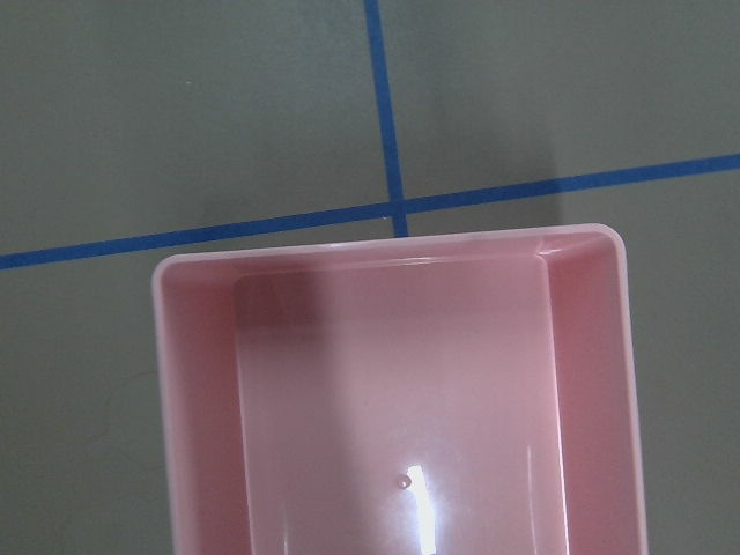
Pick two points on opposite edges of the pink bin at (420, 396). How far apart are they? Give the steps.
True size ≈ 24.3 cm
Edges: (166, 423), (634, 388)
Size in pixels = √((634 - 166)² + (423 - 388)²) = 469 px
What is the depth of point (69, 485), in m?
0.391
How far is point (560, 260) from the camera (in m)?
0.349
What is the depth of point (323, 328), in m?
0.378
